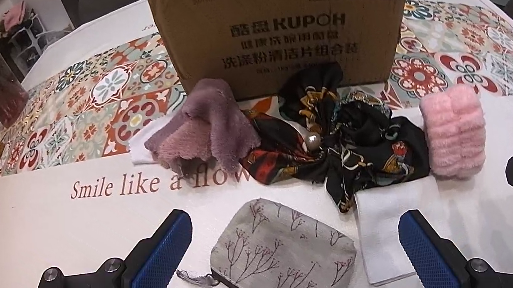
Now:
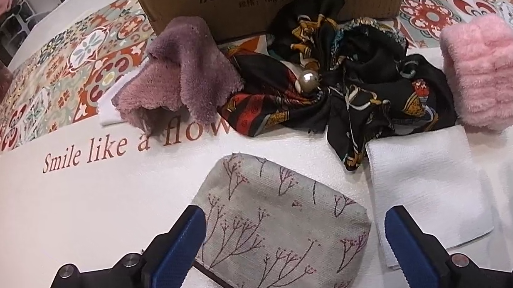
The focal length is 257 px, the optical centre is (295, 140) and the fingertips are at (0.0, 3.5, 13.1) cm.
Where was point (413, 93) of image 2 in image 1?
[392, 155]
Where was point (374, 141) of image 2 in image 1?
[361, 192]
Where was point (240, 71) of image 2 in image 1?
[258, 130]
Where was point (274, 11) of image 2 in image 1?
[285, 78]
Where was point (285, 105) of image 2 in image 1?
[294, 161]
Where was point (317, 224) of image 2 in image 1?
[318, 251]
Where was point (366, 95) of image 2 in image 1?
[356, 157]
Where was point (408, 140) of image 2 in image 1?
[388, 190]
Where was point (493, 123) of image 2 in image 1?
[460, 173]
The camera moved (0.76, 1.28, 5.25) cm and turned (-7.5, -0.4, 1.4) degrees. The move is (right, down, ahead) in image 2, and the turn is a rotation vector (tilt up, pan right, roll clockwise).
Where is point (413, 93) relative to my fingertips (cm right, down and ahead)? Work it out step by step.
Match in image 1: (392, 155)
Lens distortion: too large to triangulate
Depth by eye ≈ 13.6 cm
Right of the camera ≈ 6.8 cm
Down from the camera ≈ -2.7 cm
From the fingertips = (right, down, depth) − fingertips = (6.8, -2.7, 13.6) − (0.0, 3.5, 13.1) = (6.8, -6.2, 0.5) cm
Between the fingers? no
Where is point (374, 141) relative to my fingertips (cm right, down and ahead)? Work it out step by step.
Match in image 1: (361, 192)
Lens distortion: too large to triangulate
Depth by eye ≈ 14.0 cm
Right of the camera ≈ 4.5 cm
Down from the camera ≈ 0.1 cm
From the fingertips = (right, down, depth) − fingertips = (4.5, 0.1, 14.0) − (0.0, 3.5, 13.1) = (4.5, -3.4, 0.9) cm
Between the fingers? no
